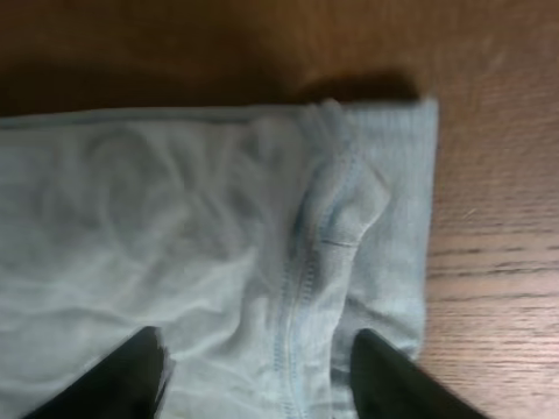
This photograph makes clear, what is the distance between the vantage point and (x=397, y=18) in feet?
0.438

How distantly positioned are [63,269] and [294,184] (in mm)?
96

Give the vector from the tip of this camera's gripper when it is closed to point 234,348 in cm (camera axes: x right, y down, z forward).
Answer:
(-1.1, 1.9, 4.9)

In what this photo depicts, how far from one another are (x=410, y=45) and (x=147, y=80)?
10.3 centimetres

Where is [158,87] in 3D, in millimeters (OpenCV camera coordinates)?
(-51, -51, 155)

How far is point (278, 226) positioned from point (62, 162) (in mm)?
85

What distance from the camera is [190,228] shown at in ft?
0.438

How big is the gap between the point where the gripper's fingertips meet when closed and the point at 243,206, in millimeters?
50

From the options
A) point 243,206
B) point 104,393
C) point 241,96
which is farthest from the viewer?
point 241,96

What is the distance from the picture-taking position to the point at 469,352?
0.162 meters

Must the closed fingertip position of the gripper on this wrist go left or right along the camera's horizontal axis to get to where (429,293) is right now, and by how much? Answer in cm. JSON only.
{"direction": "right", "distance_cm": 6.7}

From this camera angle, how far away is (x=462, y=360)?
0.163 meters

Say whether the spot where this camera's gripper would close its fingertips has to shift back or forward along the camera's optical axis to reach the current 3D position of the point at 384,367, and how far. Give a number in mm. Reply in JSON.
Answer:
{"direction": "back", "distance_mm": 21}

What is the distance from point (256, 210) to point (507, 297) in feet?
0.346

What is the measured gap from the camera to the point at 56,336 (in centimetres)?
15.1

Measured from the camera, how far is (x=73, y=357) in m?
0.154

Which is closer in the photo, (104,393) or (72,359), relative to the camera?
(104,393)

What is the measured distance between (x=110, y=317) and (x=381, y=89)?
0.449 feet

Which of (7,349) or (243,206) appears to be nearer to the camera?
(243,206)

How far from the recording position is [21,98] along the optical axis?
168mm

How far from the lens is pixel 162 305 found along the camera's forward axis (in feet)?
0.469

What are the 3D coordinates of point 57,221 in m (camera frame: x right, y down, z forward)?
(-0.085, 0.005, 0.138)

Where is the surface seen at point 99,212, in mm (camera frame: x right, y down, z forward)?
(-67, 1, 136)

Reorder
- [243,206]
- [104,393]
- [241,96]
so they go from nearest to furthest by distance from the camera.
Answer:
1. [104,393]
2. [243,206]
3. [241,96]

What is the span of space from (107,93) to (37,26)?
0.043m

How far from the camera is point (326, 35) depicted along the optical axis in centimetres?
13.9

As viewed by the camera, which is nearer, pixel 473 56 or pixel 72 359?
pixel 473 56
